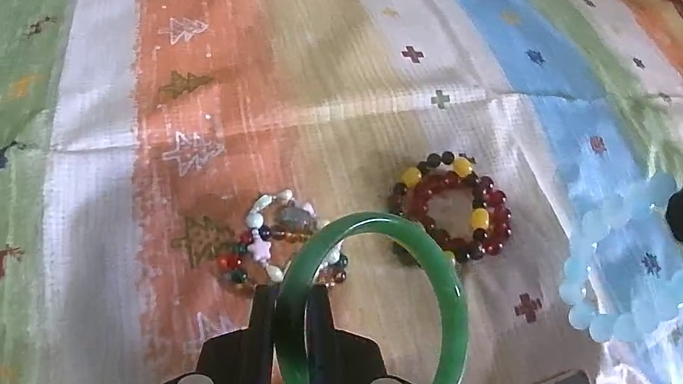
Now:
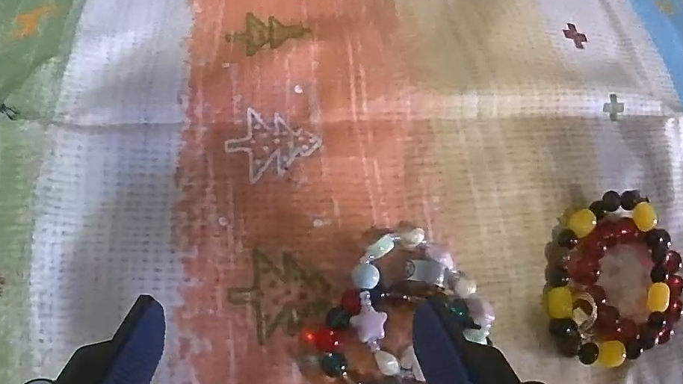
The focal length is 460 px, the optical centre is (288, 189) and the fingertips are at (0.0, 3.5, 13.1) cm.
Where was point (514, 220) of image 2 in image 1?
[358, 183]
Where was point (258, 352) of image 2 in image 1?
[191, 273]
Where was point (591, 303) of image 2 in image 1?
[422, 228]
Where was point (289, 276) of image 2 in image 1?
[208, 228]
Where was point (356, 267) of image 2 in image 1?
[248, 216]
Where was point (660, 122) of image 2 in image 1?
[483, 103]
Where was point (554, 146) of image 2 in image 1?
[389, 132]
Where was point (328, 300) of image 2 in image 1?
[233, 240]
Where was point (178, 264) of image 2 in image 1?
[138, 228]
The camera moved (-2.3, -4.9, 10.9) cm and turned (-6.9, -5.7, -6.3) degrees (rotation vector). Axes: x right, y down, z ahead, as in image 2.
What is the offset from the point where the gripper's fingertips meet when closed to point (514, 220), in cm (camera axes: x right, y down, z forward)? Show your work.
Match in image 1: (358, 183)
Lens distortion: too large to triangulate
Depth ≈ 19.1 cm
Right of the camera ≈ 10.2 cm
Down from the camera ≈ 1.4 cm
From the fingertips = (right, down, depth) - fingertips = (10.2, 1.4, 19.1) - (0.0, 3.5, 13.1) = (10.2, -2.1, 6.0) cm
Would the fingertips close on that exact spot? no
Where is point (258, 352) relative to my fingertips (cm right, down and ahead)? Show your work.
Match in image 1: (191, 273)
Lens distortion: small
With the camera's turn undone = (191, 273) rotated by (6.9, 5.7, 6.3) degrees = (234, 208)
Disparity in y = 208 - 352 = -144 px
Pixels from centre = 208 - 189 = 19 px
Depth = (focal length × move down - pixels from centre × move ahead) / disparity = (460 × (-4.9) - 19 × 10.9) / (-144) = (-2254 - 207.1) / (-144) = -2461.1 / (-144) = 17.1 cm
Right of the camera ≈ -1.2 cm
Down from the camera ≈ 6.4 cm
From the fingertips = (right, down, depth) - fingertips = (-1.2, 6.4, 17.1) - (0.0, 3.5, 13.1) = (-1.2, 2.9, 4.0) cm
Would the fingertips close on that exact spot? no
